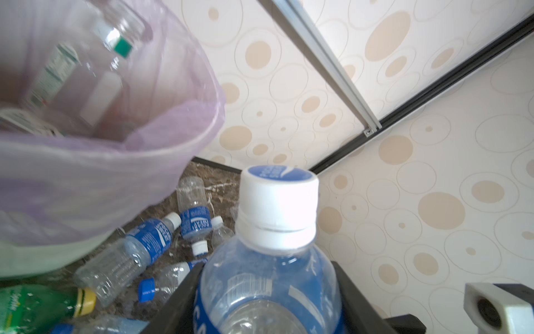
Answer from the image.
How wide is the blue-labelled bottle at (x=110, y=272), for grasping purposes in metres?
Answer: Around 0.059 metres
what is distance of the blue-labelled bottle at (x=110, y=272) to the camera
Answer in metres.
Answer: Around 0.259 metres
